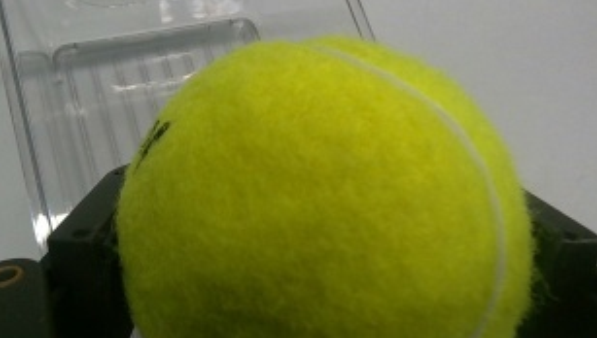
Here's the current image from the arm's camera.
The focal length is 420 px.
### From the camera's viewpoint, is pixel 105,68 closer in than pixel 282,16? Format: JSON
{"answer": true}

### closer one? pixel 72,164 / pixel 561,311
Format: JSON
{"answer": "pixel 561,311"}

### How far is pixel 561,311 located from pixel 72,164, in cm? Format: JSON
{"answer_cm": 16.7}

